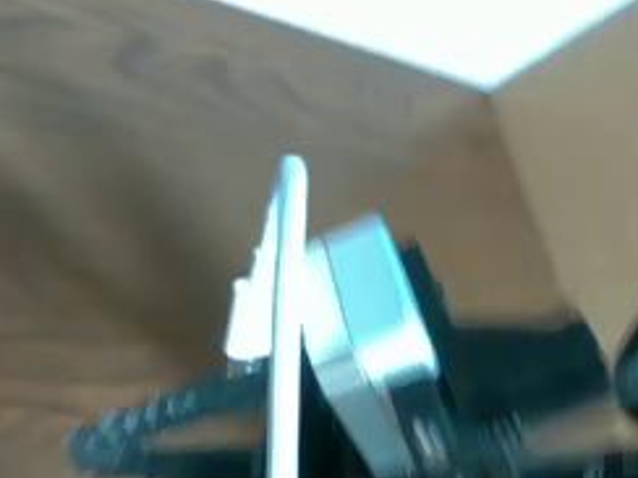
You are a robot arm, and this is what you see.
please estimate depth for pixel [27, 254] Answer: 490 mm
Kindly provide the distance between pixel [179, 265] and pixel [171, 432]. Answer: 320 mm
How much depth separates pixel [45, 314] from pixel [563, 252]? Answer: 492 mm
Quick one: how much further out is pixel [244, 249] than pixel [171, 432]? Answer: 368 mm
Identify whichever of pixel [179, 265] and pixel [398, 124] lies farther from the camera. Answer: Pixel [398, 124]
